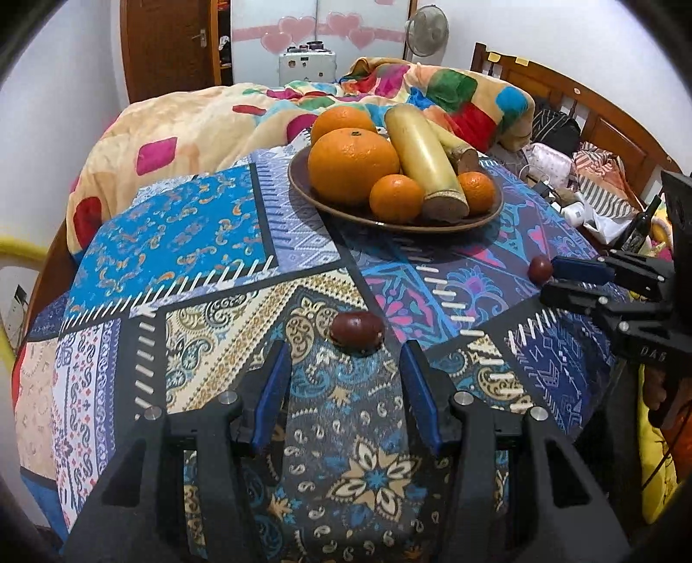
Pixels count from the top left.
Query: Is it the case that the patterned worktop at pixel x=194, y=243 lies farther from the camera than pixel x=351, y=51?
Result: No.
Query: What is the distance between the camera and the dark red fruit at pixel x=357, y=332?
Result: ~12.3 cm.
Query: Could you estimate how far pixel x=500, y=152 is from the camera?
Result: ~61.9 cm.
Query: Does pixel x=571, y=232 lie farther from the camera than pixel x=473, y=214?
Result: Yes.
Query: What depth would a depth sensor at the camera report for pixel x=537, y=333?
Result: ~13.1 cm.
